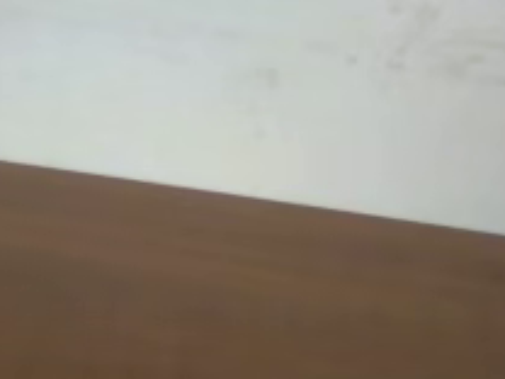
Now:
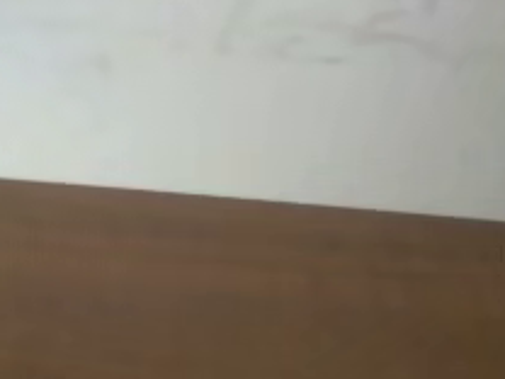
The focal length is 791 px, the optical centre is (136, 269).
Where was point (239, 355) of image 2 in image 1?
out of view
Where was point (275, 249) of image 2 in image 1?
[437, 274]
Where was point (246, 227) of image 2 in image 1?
[406, 249]
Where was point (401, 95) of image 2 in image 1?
out of view
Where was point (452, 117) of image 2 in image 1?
out of view
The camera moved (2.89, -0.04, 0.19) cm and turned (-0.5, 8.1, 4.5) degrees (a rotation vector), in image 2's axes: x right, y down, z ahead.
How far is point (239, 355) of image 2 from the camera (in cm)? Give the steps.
Match in image 1: out of view, so can't triangulate
Depth ≈ 43.9 cm
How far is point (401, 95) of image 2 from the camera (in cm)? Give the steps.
Match in image 1: out of view, so can't triangulate
Depth ≈ 57.5 cm
